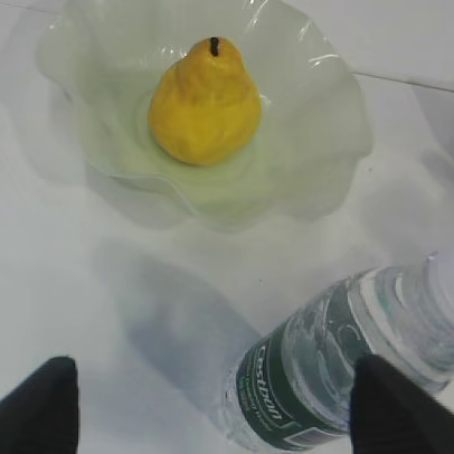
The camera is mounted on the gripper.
**Question:** A robot ignoring depth compares the image sizes of the pear near 204,104 and the bottle near 374,336. Would it underestimate or overestimate the true size of the pear near 204,104 relative to the bottle near 374,336?
A. overestimate
B. underestimate
**Answer:** B

**Question:** After exchanging the positions of the pear near 204,104 and the bottle near 374,336, would the camera see the bottle near 374,336 as the nearer of the two?
A. yes
B. no
**Answer:** B

**Question:** Someone faces the lens and wants the pear near 204,104. Starting from the bottle near 374,336, which way should they reach, their left or right?
A. right
B. left
**Answer:** A

**Question:** After rotating the image 180 degrees, would the pear near 204,104 be shown higher than the bottle near 374,336?
A. yes
B. no
**Answer:** B

**Question:** A horizontal scan of the image sees the pear near 204,104 before the bottle near 374,336. At which edge, left or right, does the scan finish?
A. right
B. left
**Answer:** A

